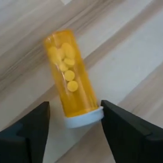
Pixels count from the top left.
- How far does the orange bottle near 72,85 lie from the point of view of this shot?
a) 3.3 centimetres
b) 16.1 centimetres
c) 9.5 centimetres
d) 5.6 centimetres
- c) 9.5 centimetres
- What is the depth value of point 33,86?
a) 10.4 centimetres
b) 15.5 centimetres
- a) 10.4 centimetres
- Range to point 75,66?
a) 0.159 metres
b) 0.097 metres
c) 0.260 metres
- b) 0.097 metres
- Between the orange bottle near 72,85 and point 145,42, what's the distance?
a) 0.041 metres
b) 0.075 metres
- b) 0.075 metres
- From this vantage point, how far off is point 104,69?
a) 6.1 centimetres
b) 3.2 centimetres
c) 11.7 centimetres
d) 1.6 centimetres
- c) 11.7 centimetres
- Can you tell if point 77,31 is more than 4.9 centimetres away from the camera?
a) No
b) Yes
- b) Yes
